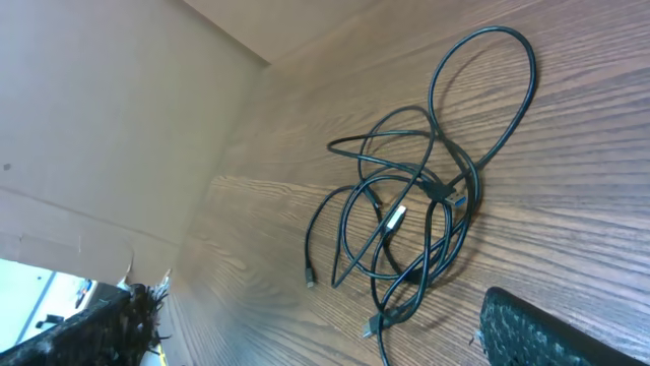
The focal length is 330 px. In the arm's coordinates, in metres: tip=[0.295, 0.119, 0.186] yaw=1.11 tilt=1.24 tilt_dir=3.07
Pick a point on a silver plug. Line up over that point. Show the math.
Silver plug: pixel (394, 216)
Going straight down, the gripper lands: below the picture
Error right in the picture ≈ -0.103 m
Error up in the picture ≈ 0.154 m
Picture right, in the arm's axes = (cos(yaw), sin(yaw)) = (cos(1.11), sin(1.11)) = (0.445, 0.896)
Picture up, in the arm's axes = (-sin(yaw), cos(yaw)) = (-0.896, 0.445)
Move = error right × picture right + error up × picture up = -0.103 × (0.445, 0.896) + 0.154 × (-0.896, 0.445) = (-0.184, -0.024) m
Goal = tip + move = (0.295, 0.119) + (-0.184, -0.024) = (0.111, 0.095) m
Distance to move = √((-0.184)² + (-0.024)²) = 0.186 m
Lined up to begin with (within 0.02 m)? 0.186 ≥ 0.02, so no
